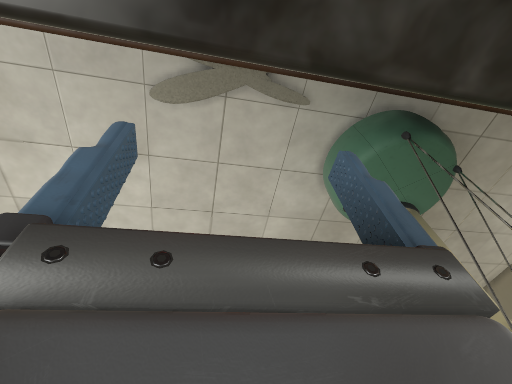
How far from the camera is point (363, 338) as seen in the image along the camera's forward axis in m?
0.051

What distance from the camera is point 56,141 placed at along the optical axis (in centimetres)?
108.4

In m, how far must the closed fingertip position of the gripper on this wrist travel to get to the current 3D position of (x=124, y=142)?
0.059

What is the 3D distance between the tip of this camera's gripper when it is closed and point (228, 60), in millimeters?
142

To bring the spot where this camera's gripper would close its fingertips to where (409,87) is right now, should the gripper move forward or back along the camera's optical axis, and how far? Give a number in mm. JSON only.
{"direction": "forward", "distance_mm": 50}

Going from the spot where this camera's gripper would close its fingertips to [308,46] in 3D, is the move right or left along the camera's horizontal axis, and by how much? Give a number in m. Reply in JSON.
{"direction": "right", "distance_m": 0.043}

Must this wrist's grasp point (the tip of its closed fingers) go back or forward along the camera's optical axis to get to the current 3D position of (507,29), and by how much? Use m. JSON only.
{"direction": "forward", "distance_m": 0.030}

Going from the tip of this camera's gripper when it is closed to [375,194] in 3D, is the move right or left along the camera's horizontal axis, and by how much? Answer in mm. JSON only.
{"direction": "right", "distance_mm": 63}

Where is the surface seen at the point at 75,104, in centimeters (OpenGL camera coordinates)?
(-67.7, 32.8, -100.4)

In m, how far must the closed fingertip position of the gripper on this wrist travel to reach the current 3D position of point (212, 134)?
1.017

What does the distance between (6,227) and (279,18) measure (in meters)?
0.170

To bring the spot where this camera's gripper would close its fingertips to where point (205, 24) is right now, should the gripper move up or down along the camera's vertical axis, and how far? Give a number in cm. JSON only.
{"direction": "up", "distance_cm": 8.0}

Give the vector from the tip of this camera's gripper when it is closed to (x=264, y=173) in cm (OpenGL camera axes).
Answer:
(4.9, 6.6, -112.3)

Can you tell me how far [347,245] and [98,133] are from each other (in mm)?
1230

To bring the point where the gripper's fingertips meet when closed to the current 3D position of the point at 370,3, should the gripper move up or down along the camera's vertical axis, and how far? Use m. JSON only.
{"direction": "up", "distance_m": 0.094}

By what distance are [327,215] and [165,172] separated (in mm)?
879

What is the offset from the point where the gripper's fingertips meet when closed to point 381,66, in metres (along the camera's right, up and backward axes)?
(0.096, 0.066, -0.037)

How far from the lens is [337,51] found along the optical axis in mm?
180

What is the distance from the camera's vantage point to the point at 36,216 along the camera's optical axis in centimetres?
7.2

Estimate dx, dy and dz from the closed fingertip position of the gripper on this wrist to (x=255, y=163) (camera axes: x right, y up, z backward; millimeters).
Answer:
(6, 110, -1084)
